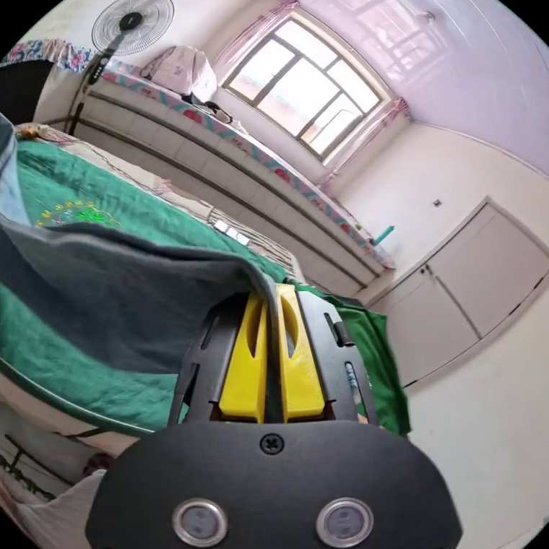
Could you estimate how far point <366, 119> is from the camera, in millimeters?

It's 3122 millimeters away.

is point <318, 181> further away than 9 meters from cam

no

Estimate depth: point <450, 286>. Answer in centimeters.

Looks like 176.3 centimeters.

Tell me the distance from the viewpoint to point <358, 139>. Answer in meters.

3.282 meters from the camera.

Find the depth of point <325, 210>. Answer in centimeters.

194.3 centimeters from the camera.

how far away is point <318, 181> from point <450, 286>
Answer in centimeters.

About 294.6 centimeters, straight-line.

